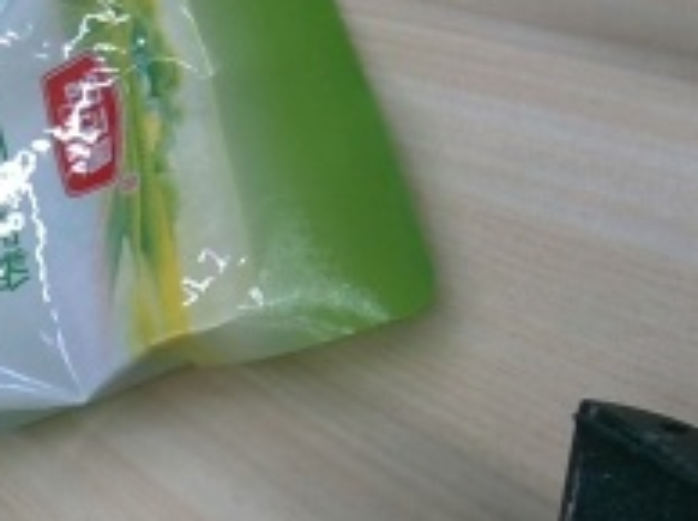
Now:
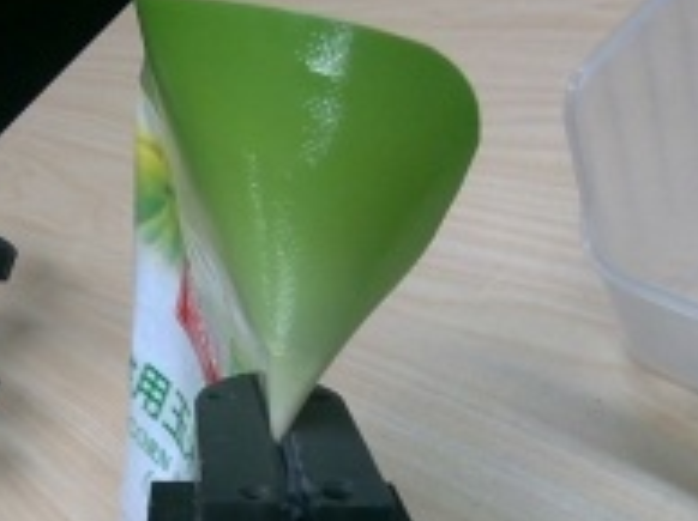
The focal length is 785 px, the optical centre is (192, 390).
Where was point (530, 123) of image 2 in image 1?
out of view
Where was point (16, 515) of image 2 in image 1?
out of view
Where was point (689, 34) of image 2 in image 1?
out of view
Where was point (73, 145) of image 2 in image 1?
out of view
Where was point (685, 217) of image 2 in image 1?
out of view
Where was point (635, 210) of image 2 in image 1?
out of view
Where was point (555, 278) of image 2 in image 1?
out of view
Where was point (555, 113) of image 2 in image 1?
out of view
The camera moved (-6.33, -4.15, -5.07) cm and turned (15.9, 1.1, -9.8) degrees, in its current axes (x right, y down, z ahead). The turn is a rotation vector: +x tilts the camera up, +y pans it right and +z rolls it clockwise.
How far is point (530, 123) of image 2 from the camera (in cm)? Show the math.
Match in image 1: out of view, so can't triangulate
Estimated depth: about 32.6 cm
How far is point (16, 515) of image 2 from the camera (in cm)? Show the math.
Match in image 1: out of view, so can't triangulate
Estimated depth: about 34.2 cm
